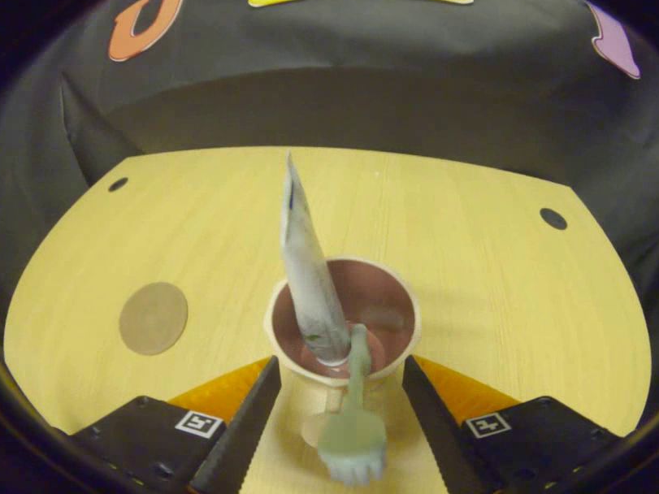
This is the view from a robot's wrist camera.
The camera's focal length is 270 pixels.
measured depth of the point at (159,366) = 18 cm
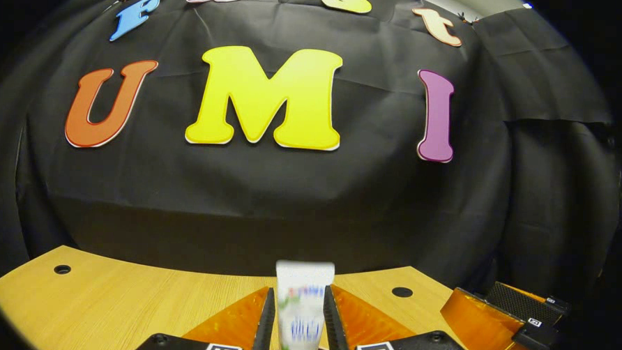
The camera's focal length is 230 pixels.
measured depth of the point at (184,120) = 44 cm
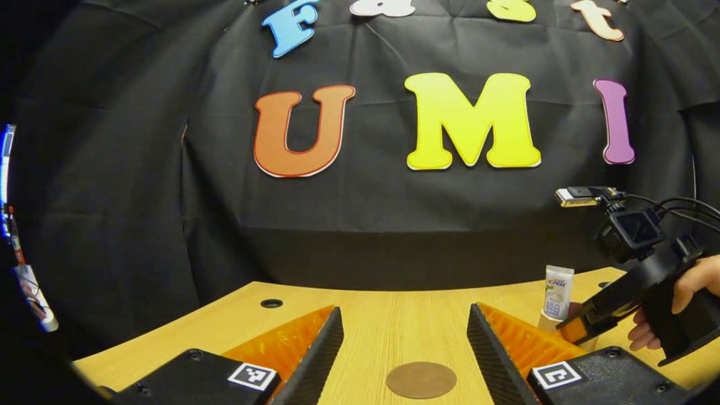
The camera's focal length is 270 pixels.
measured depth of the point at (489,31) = 60 cm
